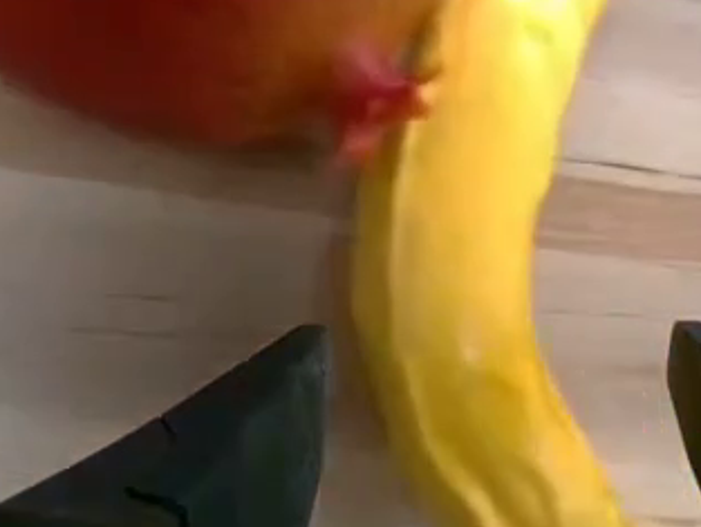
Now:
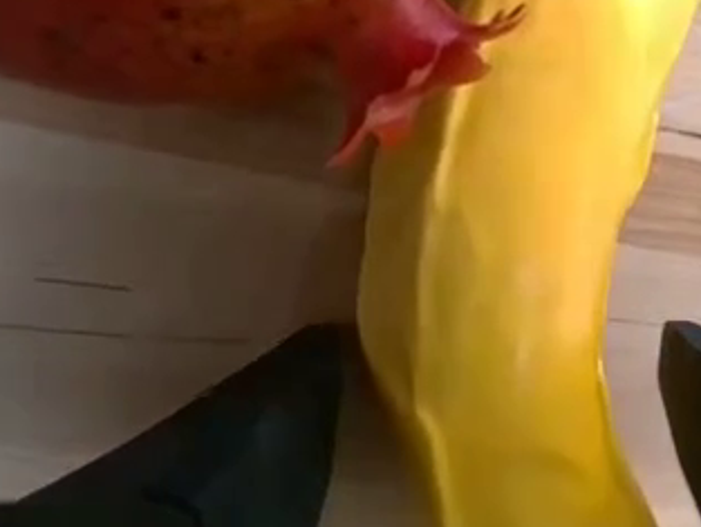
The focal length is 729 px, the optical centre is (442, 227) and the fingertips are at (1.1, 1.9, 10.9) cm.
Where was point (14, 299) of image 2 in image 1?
[88, 309]
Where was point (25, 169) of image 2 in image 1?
[99, 213]
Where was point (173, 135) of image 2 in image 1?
[206, 184]
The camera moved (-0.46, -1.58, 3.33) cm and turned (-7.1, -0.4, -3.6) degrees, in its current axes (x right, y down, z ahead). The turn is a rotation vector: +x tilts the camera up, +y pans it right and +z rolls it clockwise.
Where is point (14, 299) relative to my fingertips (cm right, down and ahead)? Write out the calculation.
Match in image 1: (88, 309)
Lens distortion: small
With the camera's turn undone = (88, 309) rotated by (7.1, 0.4, 3.6) degrees = (94, 196)
Shift in y = 196 − 299 = -103 px
Pixels from centre = 196 − 227 = -31 px
Depth = (focal length × move down − pixels from centre × move ahead) / shift = (729 × (-1.58) − (-31) × 3.33) / (-103) = (-1151.82 − (-103.23)) / (-103) = -1048.59 / (-103) = 10.2 cm
Right of the camera = (x − centre x) × depth / focal length = (14 − 442) × 10.2 / 729 = -6.0 cm
Down from the camera = (y − centre y) × depth / focal length = (299 − 227) × 10.2 / 729 = 1.0 cm
From the fingertips = (right, down, depth) − fingertips = (-6.0, 1.0, 10.2) − (1.1, 1.9, 10.9) = (-7.1, -0.9, -0.7) cm
Would closing now pinch that exact spot? no
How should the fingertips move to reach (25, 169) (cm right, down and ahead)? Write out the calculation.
Match in image 1: (99, 213)
Lens distortion: small
With the camera's turn undone = (99, 213) rotated by (7.1, 0.4, 3.6) degrees = (106, 101)
Shift in x = 106 − 25 = 81 px
Pixels from centre = 106 − 442 = -336 px
Depth = (focal length × move right − pixels from centre × move ahead) / shift = (729 × (-0.46) − (-336) × 3.33) / 81 = (-335.34 − (-1118.88)) / 81 = 783.54 / 81 = 9.7 cm
Right of the camera = (x − centre x) × depth / focal length = (25 − 442) × 9.7 / 729 = -5.5 cm
Down from the camera = (y − centre y) × depth / focal length = (169 − 227) × 9.7 / 729 = -0.8 cm
From the fingertips = (right, down, depth) − fingertips = (-5.5, -0.8, 9.7) − (1.1, 1.9, 10.9) = (-6.6, -2.7, -1.2) cm
Would closing now pinch that exact spot? no
